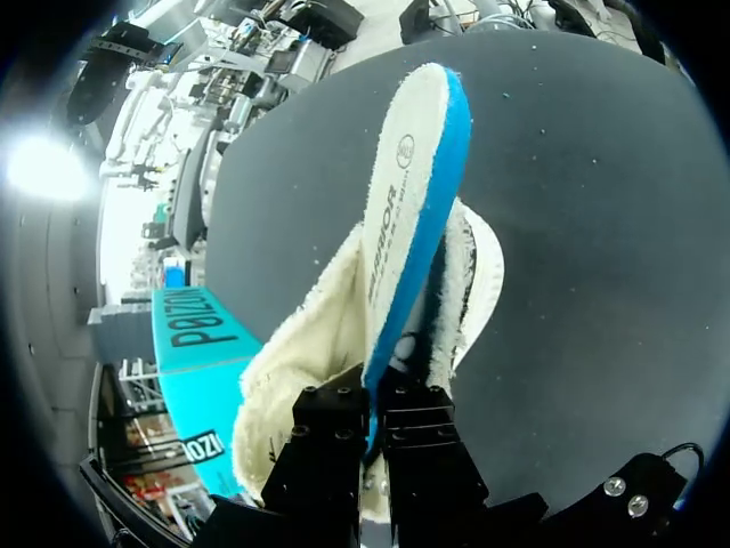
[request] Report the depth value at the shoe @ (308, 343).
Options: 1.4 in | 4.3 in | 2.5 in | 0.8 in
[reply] 4.3 in
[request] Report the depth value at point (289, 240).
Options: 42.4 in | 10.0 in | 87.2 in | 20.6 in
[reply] 10.0 in
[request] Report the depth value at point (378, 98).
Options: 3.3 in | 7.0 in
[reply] 7.0 in
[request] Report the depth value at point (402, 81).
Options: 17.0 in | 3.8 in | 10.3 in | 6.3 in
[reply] 6.3 in
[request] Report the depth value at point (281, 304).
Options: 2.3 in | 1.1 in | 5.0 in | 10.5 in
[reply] 10.5 in
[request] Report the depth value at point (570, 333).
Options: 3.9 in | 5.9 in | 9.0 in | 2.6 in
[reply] 3.9 in
